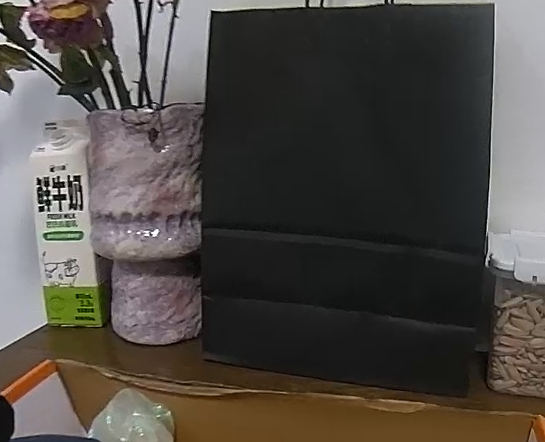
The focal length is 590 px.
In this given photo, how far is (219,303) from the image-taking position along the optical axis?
1.758ft

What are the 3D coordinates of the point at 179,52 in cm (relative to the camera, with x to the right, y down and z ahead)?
(-10.4, -19.1, 63.3)

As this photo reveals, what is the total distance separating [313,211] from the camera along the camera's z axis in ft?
1.618

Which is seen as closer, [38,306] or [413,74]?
[413,74]

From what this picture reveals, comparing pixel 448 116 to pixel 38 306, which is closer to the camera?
pixel 448 116

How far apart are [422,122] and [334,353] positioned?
0.695 ft

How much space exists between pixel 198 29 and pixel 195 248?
0.801 ft

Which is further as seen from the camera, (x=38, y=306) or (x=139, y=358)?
(x=38, y=306)

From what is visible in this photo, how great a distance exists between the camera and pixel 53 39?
1.508ft

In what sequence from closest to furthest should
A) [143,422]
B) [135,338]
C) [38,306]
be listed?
[143,422] < [135,338] < [38,306]

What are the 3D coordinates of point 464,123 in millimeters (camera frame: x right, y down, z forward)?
(143, -77, 425)

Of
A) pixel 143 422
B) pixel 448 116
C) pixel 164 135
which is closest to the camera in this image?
pixel 143 422

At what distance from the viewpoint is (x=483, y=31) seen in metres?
0.405

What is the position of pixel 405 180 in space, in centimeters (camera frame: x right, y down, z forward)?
(10.4, -3.3, 45.6)

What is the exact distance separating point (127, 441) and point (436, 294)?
26.9cm

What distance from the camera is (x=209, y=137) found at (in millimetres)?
516

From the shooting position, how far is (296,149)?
49.0 cm

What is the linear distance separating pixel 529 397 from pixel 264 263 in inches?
10.31

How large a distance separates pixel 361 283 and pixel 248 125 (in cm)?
16.6

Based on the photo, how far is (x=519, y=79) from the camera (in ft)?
1.672

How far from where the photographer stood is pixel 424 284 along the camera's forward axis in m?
0.463

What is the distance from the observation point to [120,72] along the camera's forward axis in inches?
20.19

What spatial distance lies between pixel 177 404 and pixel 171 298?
223mm
